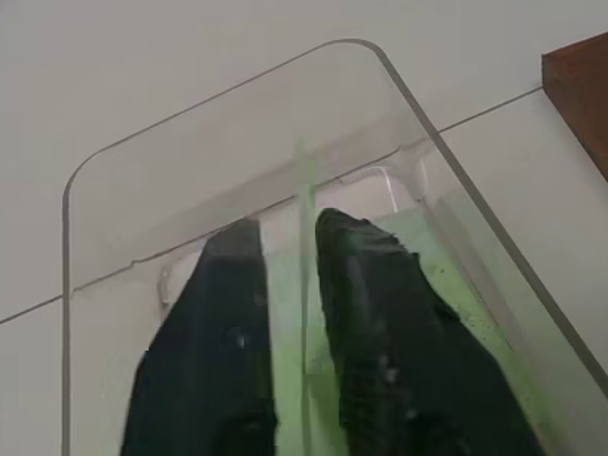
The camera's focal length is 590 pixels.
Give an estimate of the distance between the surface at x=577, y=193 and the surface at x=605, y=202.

9 millimeters

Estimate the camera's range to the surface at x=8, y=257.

272 millimeters

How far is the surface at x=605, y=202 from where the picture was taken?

193 millimeters

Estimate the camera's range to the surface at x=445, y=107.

235 millimeters

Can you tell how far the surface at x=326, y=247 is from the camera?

87 millimeters

